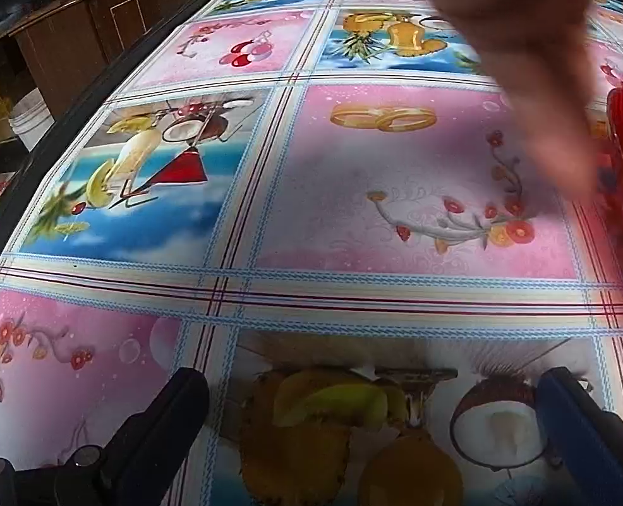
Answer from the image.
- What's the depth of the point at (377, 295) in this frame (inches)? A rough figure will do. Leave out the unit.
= 5
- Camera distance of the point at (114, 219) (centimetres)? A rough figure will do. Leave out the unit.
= 17
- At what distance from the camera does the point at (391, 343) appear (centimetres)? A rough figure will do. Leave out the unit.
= 12
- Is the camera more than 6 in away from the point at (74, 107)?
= Yep.
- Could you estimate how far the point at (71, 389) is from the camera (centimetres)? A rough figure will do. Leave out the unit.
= 12
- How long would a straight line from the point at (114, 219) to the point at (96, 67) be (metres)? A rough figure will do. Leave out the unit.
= 1.37
